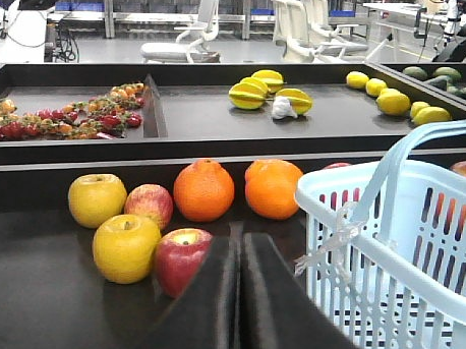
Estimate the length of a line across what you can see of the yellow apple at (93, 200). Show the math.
Actual size: about 7.7 cm
Endpoints: (68, 200), (124, 200)
Size in the image = 124 - 68 = 56 px
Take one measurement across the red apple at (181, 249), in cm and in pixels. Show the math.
Actual size: about 7.7 cm
Endpoints: (162, 288), (192, 228)
Size in the image = sqrt((192 - 162)^2 + (288 - 228)^2) = 67 px
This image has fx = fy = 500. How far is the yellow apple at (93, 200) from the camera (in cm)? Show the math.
Depth = focal length * actual size / size in the image = 500 * 7.7 / 56 = 68.8 cm
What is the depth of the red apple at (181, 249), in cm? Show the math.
Depth = focal length * actual size / size in the image = 500 * 7.7 / 67 = 57.5 cm
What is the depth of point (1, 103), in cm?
119.5
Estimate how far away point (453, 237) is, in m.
0.570
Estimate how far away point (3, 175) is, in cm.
75.2
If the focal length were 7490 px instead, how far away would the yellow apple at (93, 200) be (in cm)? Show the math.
Depth = focal length * actual size / size in the image = 7490 * 7.7 / 56 = 1029.9 cm
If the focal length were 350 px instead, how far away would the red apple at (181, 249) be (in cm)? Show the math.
Depth = focal length * actual size / size in the image = 350 * 7.7 / 67 = 40.2 cm
